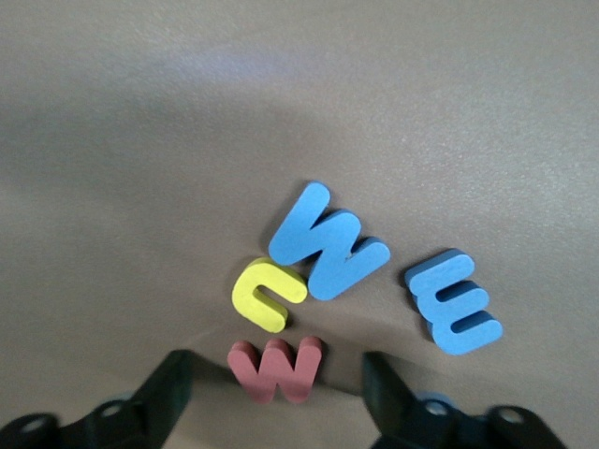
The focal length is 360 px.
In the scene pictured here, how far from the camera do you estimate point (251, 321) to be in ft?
0.475

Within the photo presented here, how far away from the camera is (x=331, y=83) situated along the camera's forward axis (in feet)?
0.411

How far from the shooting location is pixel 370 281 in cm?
13.9

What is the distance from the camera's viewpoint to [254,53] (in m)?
0.125

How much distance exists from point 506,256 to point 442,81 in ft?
0.223

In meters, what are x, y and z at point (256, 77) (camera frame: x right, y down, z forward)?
(-0.016, -0.052, 0.126)

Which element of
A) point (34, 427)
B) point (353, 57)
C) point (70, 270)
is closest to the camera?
point (34, 427)

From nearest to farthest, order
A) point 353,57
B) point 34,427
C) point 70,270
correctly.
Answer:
point 34,427 < point 353,57 < point 70,270

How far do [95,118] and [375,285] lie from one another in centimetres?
12.2

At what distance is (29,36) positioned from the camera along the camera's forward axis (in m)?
0.128

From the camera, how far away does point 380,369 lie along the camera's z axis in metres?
0.132

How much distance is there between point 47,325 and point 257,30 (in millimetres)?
145

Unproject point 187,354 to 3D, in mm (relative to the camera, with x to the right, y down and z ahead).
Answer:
(-47, 53, 149)

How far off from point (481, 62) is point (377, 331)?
104mm

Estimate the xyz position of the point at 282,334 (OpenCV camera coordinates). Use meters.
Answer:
(-0.008, 0.043, 0.145)

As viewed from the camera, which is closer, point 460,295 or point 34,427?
point 34,427

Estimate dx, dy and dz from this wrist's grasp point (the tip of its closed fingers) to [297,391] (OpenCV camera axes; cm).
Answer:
(0.9, 0.7, -1.9)

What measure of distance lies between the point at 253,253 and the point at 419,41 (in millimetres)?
95

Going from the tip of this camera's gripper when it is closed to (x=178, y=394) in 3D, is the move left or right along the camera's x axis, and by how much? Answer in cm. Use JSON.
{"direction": "left", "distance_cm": 3.7}

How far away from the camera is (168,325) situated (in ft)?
0.482

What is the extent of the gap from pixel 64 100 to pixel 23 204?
0.145ft

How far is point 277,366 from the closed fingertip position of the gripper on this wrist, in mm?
22

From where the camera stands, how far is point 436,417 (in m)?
0.102

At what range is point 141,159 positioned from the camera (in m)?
0.134

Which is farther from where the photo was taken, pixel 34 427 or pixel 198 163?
pixel 198 163

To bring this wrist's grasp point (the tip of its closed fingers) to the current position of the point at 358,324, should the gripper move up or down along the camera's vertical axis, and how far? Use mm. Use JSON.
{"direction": "up", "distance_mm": 21}
